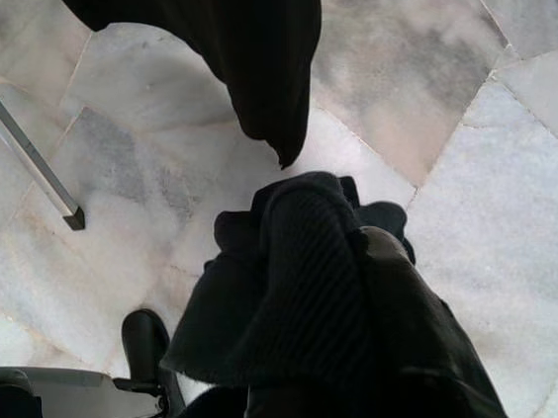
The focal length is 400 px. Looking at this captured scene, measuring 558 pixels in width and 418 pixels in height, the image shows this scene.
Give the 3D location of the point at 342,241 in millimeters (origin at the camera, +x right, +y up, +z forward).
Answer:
(12, -6, 74)

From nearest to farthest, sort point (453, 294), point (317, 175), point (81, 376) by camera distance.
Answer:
point (317, 175), point (81, 376), point (453, 294)

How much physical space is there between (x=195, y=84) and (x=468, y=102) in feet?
1.441

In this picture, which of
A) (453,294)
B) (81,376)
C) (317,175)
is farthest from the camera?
(453,294)

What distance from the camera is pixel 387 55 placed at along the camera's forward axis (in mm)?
641

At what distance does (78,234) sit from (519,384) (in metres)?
0.730

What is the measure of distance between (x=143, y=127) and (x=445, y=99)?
1.598 feet

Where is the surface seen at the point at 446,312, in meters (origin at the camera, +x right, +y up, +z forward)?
(0.029, -0.018, 0.070)

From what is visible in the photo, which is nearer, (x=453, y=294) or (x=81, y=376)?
(x=81, y=376)

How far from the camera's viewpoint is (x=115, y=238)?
639mm

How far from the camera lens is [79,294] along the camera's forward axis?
0.639 meters

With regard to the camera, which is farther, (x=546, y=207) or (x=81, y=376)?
(x=546, y=207)

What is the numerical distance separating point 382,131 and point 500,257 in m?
0.269

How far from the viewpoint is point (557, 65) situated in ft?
2.073

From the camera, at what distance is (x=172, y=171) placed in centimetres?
64.0

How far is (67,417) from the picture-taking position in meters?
0.356

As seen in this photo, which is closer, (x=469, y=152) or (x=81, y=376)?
(x=81, y=376)

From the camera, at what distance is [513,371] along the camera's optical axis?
61.4 centimetres

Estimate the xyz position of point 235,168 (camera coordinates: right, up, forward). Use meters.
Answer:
(-0.068, 0.065, 0.637)

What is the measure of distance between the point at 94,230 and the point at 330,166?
392 millimetres

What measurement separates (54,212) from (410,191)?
22.39 inches

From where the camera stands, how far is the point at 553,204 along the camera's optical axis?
621mm

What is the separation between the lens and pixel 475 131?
63.1 cm
